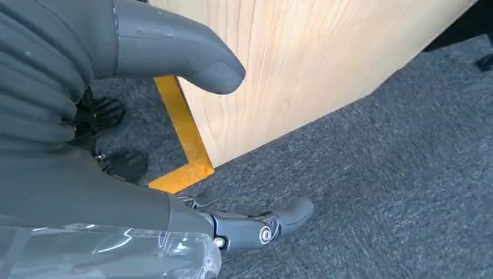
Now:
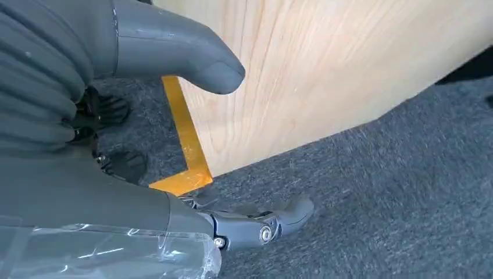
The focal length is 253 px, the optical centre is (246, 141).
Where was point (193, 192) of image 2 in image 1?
[196, 185]
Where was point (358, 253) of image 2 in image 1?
[365, 226]
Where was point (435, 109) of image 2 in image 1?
[427, 78]
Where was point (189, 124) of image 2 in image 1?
[185, 118]
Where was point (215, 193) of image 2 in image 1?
[219, 183]
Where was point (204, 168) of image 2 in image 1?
[205, 160]
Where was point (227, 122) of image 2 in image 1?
[221, 102]
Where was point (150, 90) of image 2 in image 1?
[143, 89]
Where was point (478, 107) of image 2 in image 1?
[468, 72]
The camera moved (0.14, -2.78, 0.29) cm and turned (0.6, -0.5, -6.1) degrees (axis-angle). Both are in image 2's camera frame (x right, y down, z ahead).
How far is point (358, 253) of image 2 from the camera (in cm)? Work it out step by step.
In image 1: (365, 226)
Lens distortion: small
With the camera's turn undone = (365, 226) rotated by (-0.6, 0.5, 6.1) degrees = (358, 242)
Disparity in y = 242 - 253 = -11 px
Pixels from centre = 242 - 141 = 101 px
Depth = (focal length · move down - pixels from centre · move ahead) / disparity = (253 · (-2.78) - 101 · 0.29) / (-11) = (-703.34 - 29.29) / (-11) = -732.63 / (-11) = 66.6 cm
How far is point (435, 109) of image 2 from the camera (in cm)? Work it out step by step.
In image 1: (427, 78)
Lens distortion: small
With the camera's turn undone = (427, 78) rotated by (-0.6, 0.5, 6.1) degrees = (436, 100)
Disparity in y = 100 - 109 = -9 px, too small to triangulate
Depth ≈ 77.2 cm
